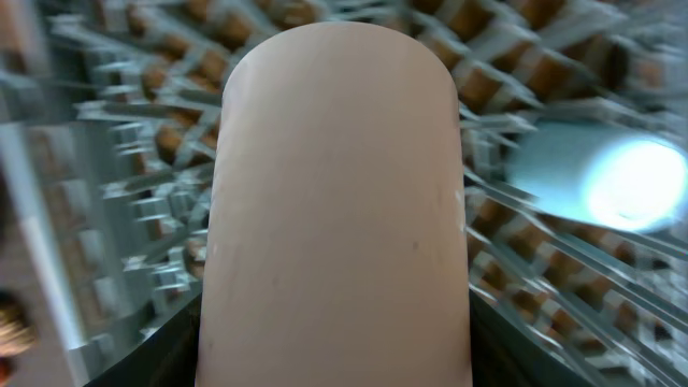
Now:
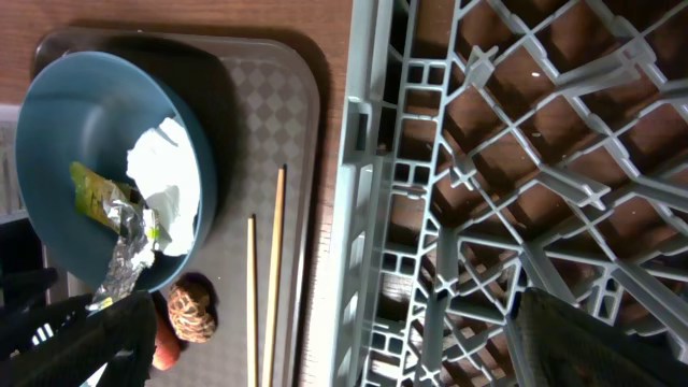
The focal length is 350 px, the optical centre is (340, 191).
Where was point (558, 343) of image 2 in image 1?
on the gripper
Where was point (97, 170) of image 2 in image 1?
out of view
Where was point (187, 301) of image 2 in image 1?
out of view
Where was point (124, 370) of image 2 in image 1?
on the gripper
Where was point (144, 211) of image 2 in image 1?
out of view
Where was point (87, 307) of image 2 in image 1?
out of view
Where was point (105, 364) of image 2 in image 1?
on the gripper
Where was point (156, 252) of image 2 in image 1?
out of view
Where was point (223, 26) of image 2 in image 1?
out of view
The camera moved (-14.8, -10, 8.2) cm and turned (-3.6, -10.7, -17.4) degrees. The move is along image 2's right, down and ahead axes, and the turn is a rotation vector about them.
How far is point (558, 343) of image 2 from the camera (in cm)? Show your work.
In image 1: it moves with the camera, so can't triangulate
Depth by eye ≈ 7.3 cm
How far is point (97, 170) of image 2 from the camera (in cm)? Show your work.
In image 1: out of view, so can't triangulate
Depth by eye ≈ 33.8 cm
